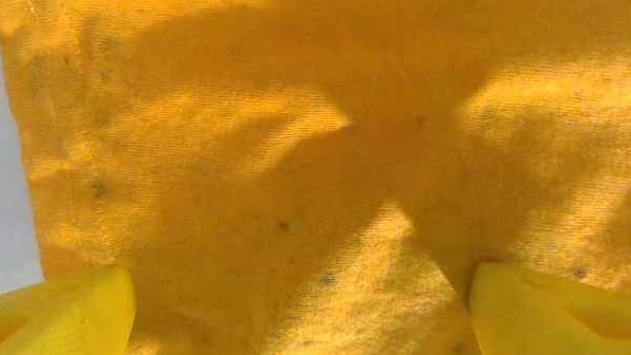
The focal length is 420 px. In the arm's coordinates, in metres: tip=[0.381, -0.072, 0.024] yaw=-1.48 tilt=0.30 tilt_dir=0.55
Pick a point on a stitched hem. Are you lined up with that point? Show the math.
Stitched hem: at (56, 89)
Going straight down, the gripper lands at: (302, 279)
Error right in the picture ≈ -0.057 m
Error up in the picture ≈ 0.043 m
Picture right, in the arm's axes = (cos(yaw), sin(yaw)) = (cos(-1.48), sin(-1.48)) = (0.091, -0.996)
Picture up, in the arm's axes = (-sin(yaw), cos(yaw)) = (0.996, 0.091)
Move = error right · picture right + error up · picture up = -0.057 · (0.091, -0.996) + 0.043 · (0.996, 0.091) = (0.038, 0.061) m
New position = tip + move = (0.381, -0.072) + (0.038, 0.061) = (0.419, -0.011) m
Length of the move = √(0.038² + 0.061²) = 0.072 m
Lined up (within 0.02 m)? 0.072 ≥ 0.02, so no
